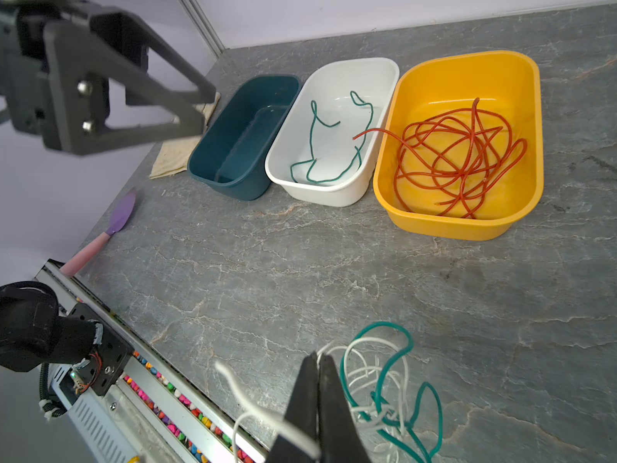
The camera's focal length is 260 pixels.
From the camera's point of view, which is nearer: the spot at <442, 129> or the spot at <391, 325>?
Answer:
The spot at <391, 325>
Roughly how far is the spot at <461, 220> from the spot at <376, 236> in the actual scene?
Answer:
11.5 centimeters
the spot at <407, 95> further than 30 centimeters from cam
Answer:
Yes
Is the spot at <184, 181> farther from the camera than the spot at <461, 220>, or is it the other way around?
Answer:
The spot at <184, 181>
